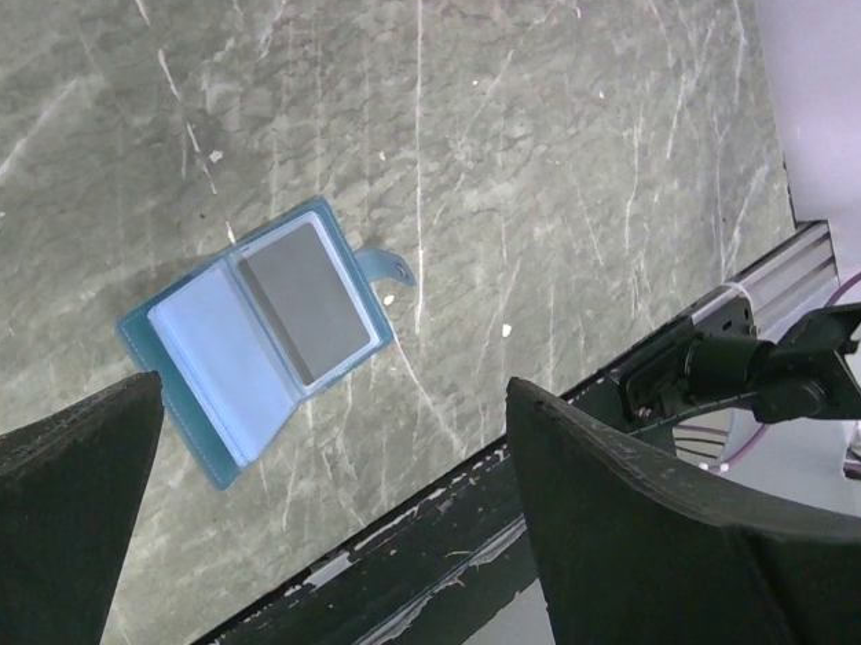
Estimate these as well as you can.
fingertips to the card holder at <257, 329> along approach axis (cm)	12.8
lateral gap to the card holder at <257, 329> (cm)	left: 5.1
